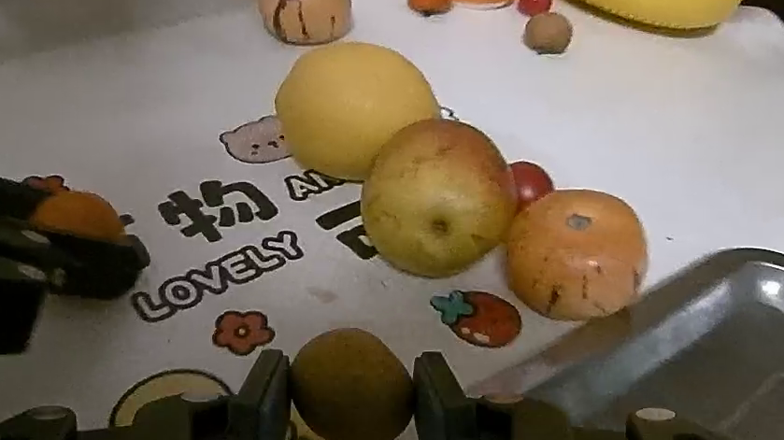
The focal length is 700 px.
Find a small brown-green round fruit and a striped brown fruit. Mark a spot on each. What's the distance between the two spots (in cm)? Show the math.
Small brown-green round fruit: pixel (351, 402), depth ≈ 13.8 cm
Striped brown fruit: pixel (305, 5), depth ≈ 37.1 cm
Difference in the image plane ≈ 15.0 cm
Depth difference = 37.1 − 13.8 = 23.3 cm
Straight-line distance = √(difference in the image plane² + depth difference²) = √(15.0² + 23.3²) = 27.7 cm
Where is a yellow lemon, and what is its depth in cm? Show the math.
Position in the image: (356, 107)
Edges: (288, 152), (406, 59)
Apparent span = √((406 − 288)² + (152 − 59)²) = 150 px
True span ≈ 6.0 cm
Depth = focal length × true span / apparent span = 700 × 6.0 / 150 = 28.0 cm
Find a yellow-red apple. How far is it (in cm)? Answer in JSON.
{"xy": [438, 196], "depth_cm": 21.7}
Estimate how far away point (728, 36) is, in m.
0.493
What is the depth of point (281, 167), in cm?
29.5
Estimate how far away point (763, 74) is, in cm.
44.8
